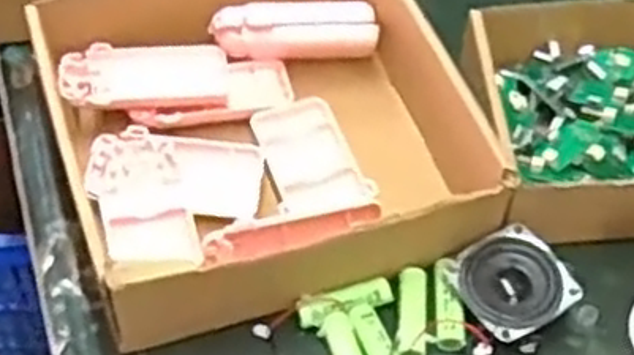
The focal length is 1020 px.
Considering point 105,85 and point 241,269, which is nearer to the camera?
point 241,269

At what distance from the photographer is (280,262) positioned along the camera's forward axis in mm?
494

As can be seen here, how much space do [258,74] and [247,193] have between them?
8.7 cm

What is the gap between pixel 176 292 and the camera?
47.5 centimetres

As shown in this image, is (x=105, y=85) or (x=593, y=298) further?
(x=105, y=85)

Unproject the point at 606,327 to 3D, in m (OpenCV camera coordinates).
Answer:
(0.146, 0.076, 0.518)

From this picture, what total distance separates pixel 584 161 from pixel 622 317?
0.295 ft

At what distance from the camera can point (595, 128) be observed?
0.58 meters

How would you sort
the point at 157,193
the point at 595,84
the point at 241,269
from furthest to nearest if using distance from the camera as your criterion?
the point at 595,84 → the point at 157,193 → the point at 241,269

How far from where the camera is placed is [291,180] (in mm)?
558

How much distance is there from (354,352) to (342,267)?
0.144 feet

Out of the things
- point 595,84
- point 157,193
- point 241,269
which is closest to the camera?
point 241,269

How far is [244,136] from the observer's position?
58.2 cm

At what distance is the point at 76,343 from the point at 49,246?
0.07 m

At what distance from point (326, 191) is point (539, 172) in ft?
0.38

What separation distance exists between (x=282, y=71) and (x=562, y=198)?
0.18 m

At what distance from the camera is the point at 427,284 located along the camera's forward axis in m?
0.52

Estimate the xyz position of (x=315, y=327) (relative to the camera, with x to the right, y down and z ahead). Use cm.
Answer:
(-0.1, 7.5, 50.8)

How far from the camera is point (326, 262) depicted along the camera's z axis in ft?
1.67

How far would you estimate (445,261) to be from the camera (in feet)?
1.72

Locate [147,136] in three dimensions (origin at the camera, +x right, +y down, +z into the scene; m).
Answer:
(-0.092, -0.022, 0.556)

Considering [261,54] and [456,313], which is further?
[261,54]

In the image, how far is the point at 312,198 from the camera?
1.819 feet
